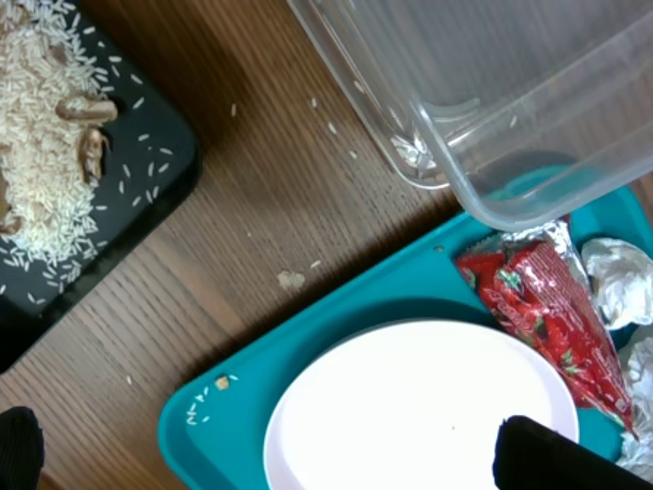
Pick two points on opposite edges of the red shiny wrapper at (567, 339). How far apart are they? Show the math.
True size ≈ 12.4 cm
Edge pixels: (496, 244), (632, 425)
Apparent size = √((632 − 496)² + (425 − 244)²) = 226 px
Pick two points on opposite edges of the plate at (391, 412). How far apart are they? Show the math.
True size ≈ 17.9 cm
Edge pixels: (270, 423), (577, 423)
Apparent size = 577 − 270 = 307 px
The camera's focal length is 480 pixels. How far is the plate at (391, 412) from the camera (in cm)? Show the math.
Distance = focal length × true size / apparent size = 480 × 17.9 / 307 = 28.0 cm
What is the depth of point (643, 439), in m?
0.277
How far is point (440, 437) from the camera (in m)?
0.302
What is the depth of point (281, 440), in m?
0.298
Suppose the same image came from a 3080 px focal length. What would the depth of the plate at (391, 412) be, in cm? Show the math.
Distance = focal length × true size / apparent size = 3080 × 17.9 / 307 = 179.6 cm
